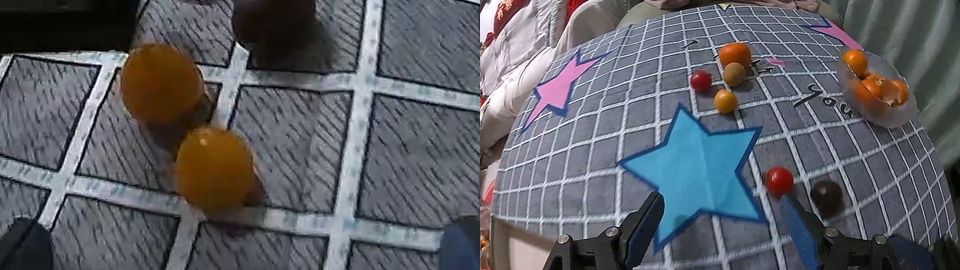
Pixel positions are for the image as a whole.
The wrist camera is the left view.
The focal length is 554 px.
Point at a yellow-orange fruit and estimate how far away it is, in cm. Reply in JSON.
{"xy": [215, 166], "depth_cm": 12.9}
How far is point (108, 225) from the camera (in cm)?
13.8
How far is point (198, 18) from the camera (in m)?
0.178
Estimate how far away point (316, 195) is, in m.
0.137
